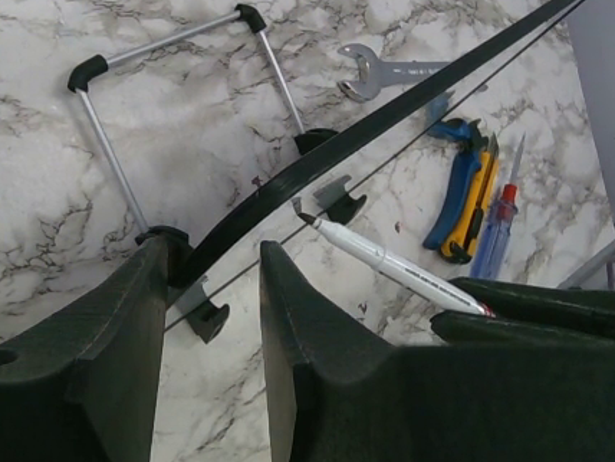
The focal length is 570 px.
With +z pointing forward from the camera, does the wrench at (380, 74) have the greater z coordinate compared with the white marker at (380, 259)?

Yes.

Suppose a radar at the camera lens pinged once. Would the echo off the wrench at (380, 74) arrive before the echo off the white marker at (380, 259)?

No.

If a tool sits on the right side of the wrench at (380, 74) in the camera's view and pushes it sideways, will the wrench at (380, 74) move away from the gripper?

No.

